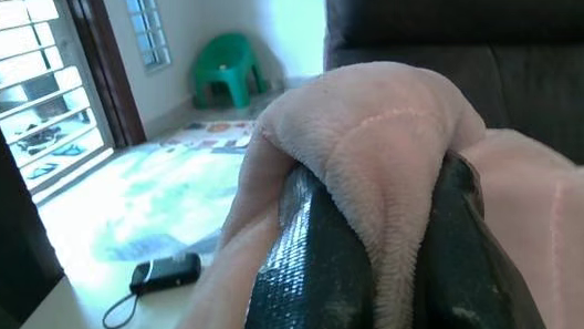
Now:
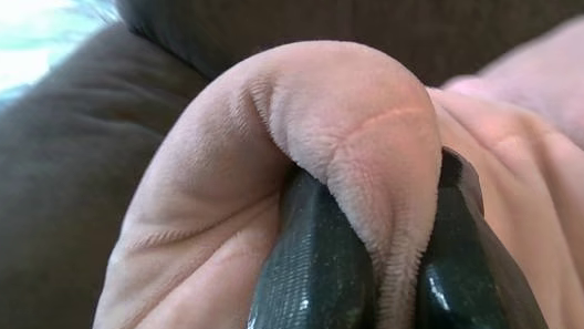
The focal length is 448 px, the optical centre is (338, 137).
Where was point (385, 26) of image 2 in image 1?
[534, 111]
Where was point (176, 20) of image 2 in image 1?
hidden
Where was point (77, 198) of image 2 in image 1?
hidden
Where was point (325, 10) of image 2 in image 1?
[485, 109]
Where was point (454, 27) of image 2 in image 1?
out of view
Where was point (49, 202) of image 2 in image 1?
hidden
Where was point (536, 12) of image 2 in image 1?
out of view
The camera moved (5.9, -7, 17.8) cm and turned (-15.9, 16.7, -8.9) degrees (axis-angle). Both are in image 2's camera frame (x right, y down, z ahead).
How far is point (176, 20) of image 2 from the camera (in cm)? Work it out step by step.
In image 1: hidden, so can't triangulate
Estimated depth ≈ 51.5 cm
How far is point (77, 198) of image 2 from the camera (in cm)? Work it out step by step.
In image 1: hidden, so can't triangulate
Estimated depth ≈ 34.3 cm
